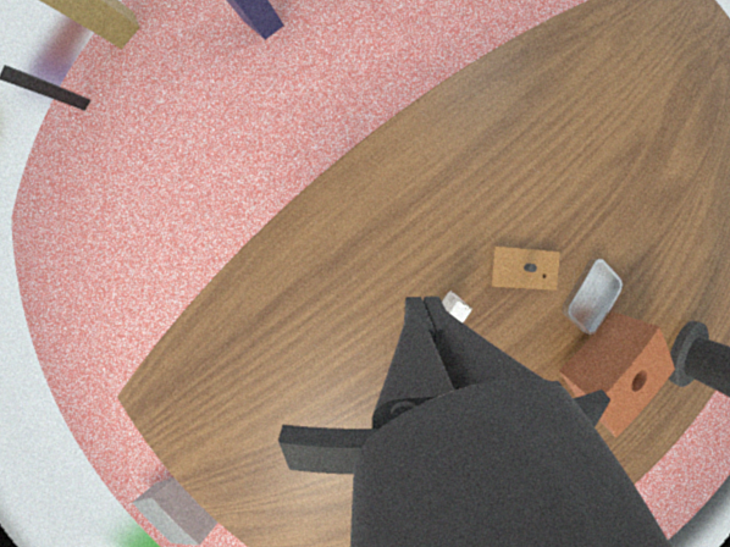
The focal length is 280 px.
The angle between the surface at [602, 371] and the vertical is 0 deg.
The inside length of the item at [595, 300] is 2.4 inches.
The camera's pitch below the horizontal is 80 deg.
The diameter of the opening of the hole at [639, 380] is 0.8 inches.
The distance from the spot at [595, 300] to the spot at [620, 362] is 2.9 inches.
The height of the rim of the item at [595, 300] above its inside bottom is 0.4 inches.
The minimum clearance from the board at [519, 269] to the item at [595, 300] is 0.8 inches.
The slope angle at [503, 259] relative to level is 0 deg.
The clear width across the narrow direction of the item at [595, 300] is 1.7 inches.
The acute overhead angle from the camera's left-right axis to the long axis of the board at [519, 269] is 4 deg.
